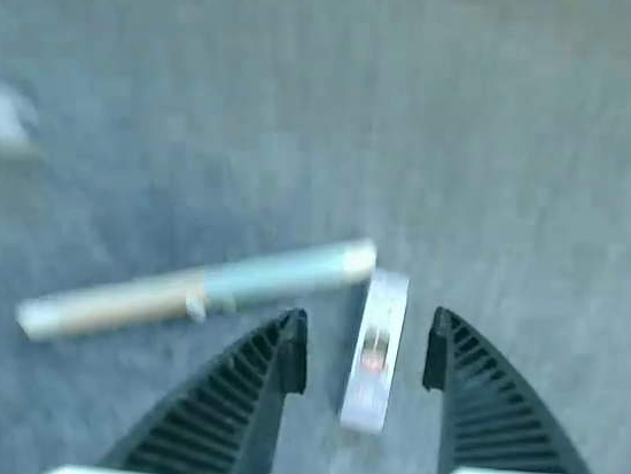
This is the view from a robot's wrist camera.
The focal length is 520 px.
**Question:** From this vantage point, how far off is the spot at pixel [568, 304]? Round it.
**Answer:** 9 in

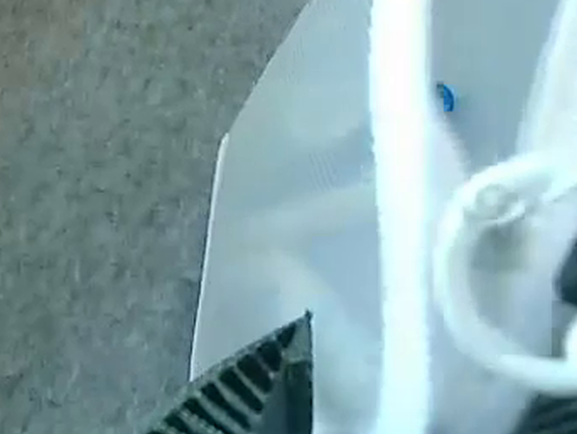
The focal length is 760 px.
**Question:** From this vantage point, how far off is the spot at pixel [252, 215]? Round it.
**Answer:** 12 in

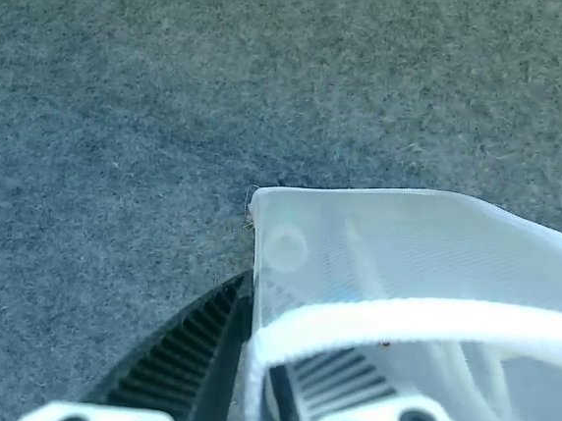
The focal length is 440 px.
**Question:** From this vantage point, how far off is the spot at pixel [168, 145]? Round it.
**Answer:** 12 in

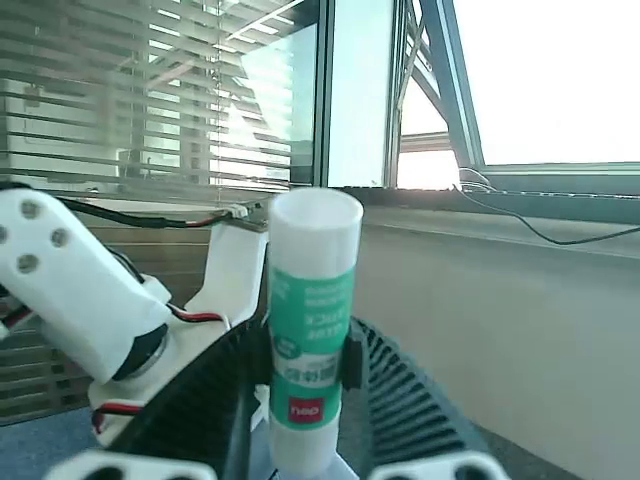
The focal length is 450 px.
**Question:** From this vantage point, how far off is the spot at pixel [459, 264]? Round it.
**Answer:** 23 in

